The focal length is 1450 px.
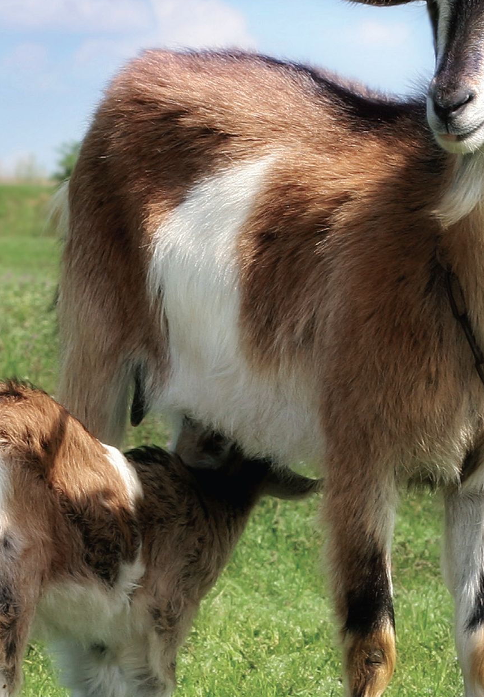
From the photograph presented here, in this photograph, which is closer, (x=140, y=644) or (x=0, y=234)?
(x=140, y=644)

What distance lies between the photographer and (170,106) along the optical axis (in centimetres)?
611

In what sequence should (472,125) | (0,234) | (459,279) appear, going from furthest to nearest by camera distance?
(0,234) > (459,279) > (472,125)

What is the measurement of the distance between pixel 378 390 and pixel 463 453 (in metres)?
0.38

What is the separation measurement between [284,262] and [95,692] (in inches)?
66.9

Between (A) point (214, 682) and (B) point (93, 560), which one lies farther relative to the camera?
(A) point (214, 682)

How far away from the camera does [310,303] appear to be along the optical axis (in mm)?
5192

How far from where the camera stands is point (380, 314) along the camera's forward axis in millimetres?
4886

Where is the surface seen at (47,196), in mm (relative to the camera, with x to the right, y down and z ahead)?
(-5505, -4317, 41236)

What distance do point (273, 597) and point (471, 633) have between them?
272cm

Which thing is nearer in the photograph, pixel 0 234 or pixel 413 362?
pixel 413 362

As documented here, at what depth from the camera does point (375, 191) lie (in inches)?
203

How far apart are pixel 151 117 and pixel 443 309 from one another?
1867 mm

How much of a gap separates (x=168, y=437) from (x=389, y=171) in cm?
522

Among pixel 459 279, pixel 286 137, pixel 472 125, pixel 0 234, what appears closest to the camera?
pixel 472 125

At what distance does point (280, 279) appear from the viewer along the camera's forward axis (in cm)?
537

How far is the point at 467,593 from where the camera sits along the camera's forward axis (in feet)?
16.8

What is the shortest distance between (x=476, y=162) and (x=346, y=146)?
120cm

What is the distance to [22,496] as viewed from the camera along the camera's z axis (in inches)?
186

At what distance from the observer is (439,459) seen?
491 cm

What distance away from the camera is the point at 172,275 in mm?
5698

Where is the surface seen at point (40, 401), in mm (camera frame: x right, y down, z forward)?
(-689, 181, 4998)

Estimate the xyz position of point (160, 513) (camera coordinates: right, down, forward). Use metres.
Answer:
(-0.30, 0.61, 5.36)
